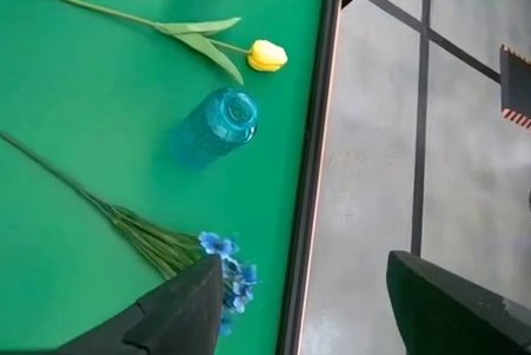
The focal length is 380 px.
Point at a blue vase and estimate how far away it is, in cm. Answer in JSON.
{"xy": [218, 127], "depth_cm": 33.6}
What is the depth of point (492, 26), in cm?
239.0
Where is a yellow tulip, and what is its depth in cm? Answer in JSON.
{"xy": [267, 56], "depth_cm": 47.8}
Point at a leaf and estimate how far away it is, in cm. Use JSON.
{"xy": [194, 39], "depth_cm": 45.0}
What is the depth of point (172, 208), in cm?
42.8
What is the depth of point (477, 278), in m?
2.035
